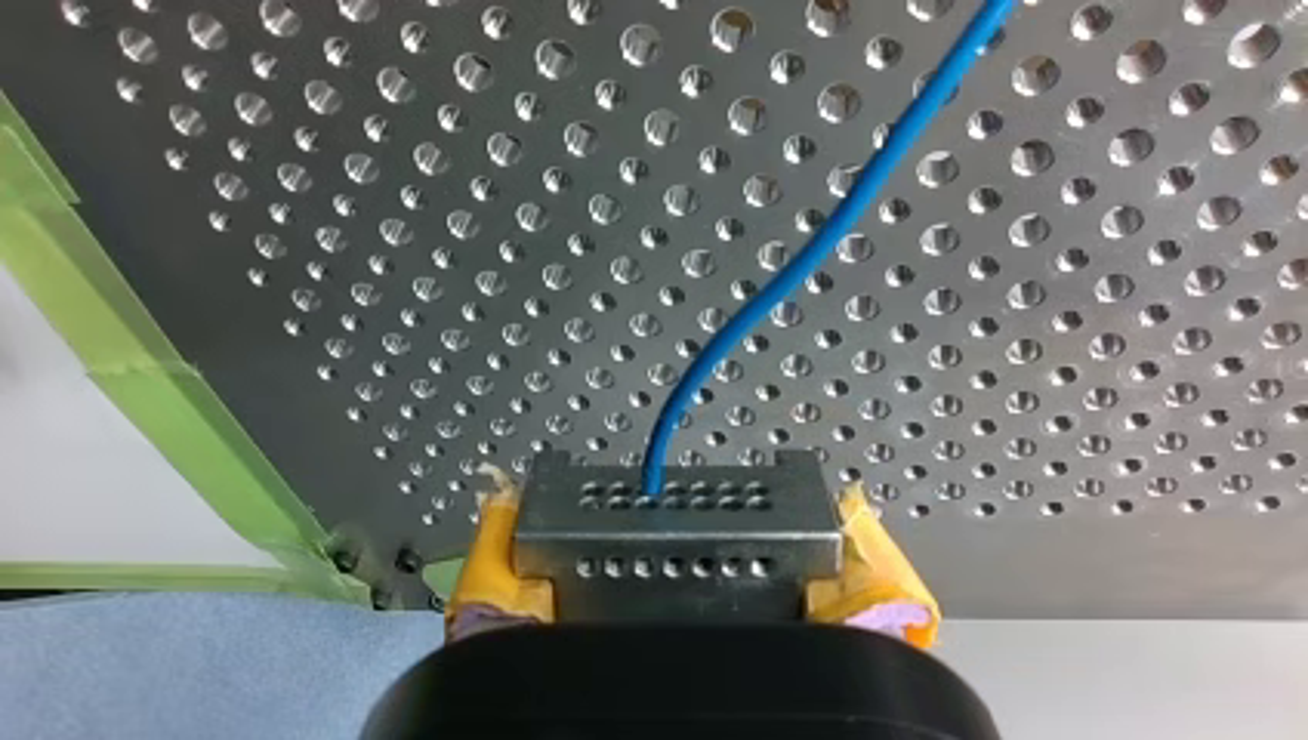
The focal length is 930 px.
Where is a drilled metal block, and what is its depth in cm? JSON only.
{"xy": [704, 553], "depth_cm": 11.4}
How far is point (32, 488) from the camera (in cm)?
39.3
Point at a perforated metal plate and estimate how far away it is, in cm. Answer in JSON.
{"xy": [442, 208], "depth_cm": 24.6}
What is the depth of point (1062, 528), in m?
0.307
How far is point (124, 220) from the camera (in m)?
0.267
